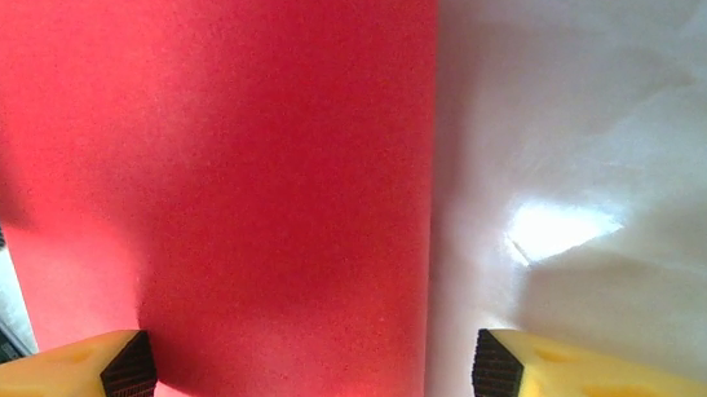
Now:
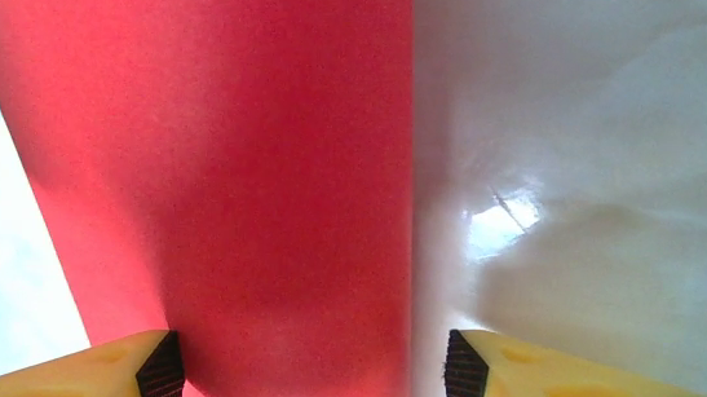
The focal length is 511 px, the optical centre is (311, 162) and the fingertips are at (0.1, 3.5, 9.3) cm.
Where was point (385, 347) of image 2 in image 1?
[396, 349]
